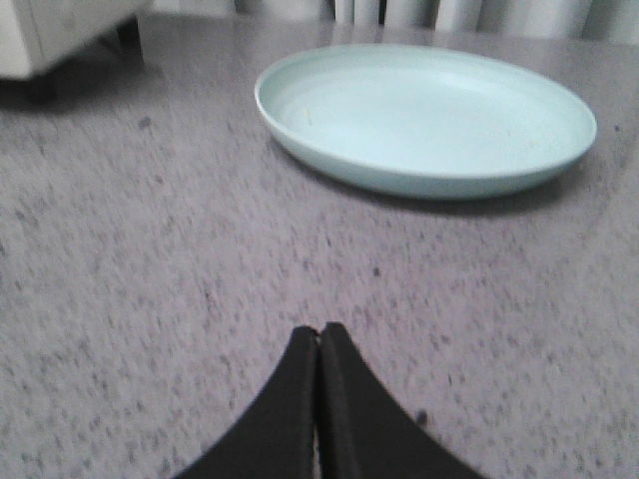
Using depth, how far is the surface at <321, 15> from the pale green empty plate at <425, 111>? ~27 centimeters
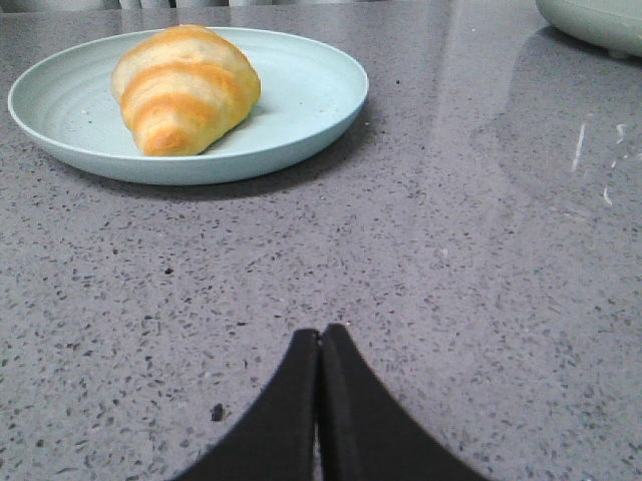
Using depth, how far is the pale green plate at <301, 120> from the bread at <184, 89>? ~8 centimeters
